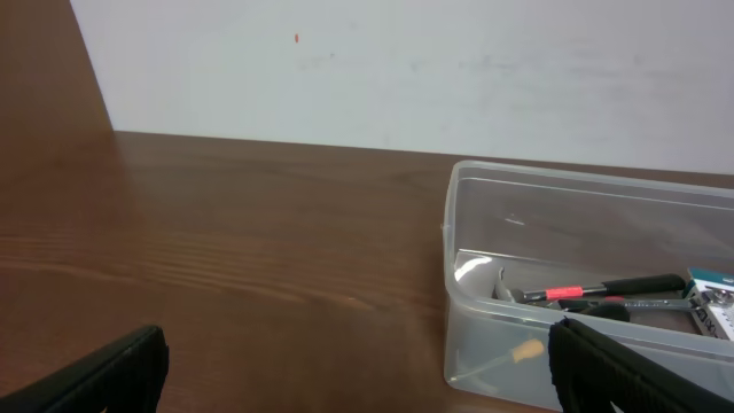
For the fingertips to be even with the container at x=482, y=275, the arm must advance 8.9 in.
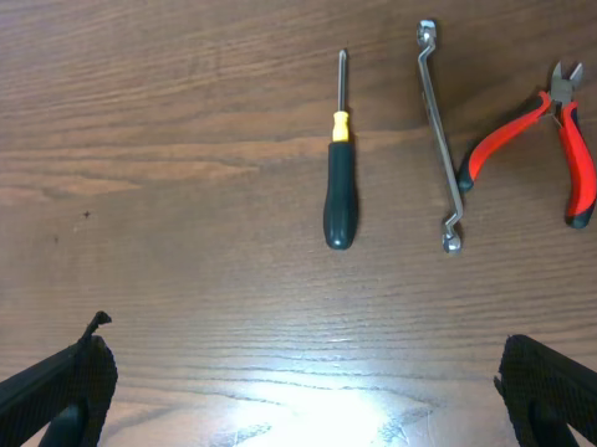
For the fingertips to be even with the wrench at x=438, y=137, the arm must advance 8.1 in.
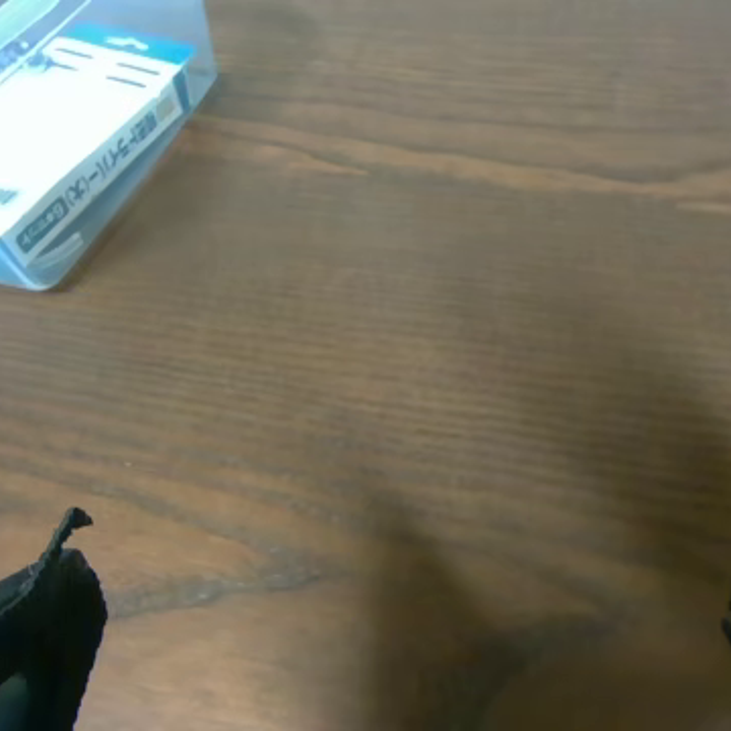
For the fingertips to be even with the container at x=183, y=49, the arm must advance 11.1 in.
